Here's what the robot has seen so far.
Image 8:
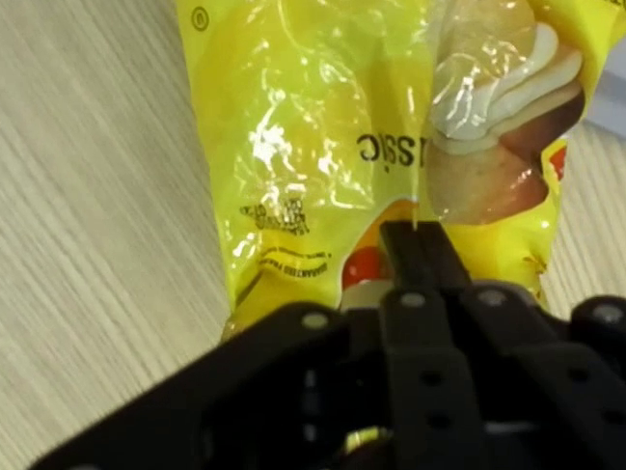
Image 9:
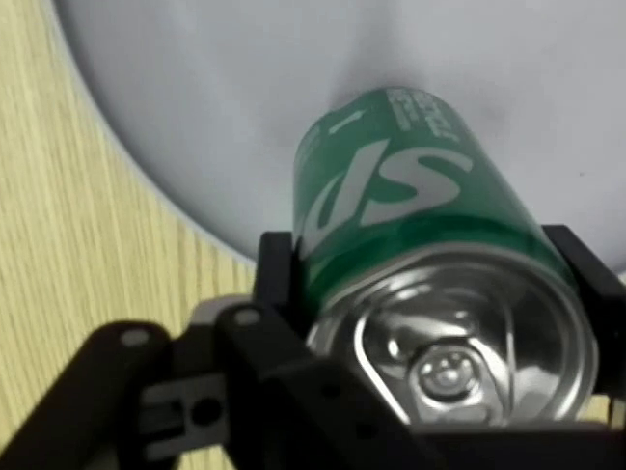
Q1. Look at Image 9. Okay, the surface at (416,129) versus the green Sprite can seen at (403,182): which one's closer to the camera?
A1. green Sprite can seen at (403,182)

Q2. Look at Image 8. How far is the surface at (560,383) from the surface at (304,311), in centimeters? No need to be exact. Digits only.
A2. 4

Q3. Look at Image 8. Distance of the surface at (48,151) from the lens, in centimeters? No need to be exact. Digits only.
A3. 27

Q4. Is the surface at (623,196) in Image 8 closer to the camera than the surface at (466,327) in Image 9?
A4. No.

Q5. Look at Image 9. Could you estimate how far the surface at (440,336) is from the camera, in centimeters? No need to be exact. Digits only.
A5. 14

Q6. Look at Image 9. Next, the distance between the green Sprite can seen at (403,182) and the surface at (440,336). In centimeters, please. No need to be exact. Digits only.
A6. 3

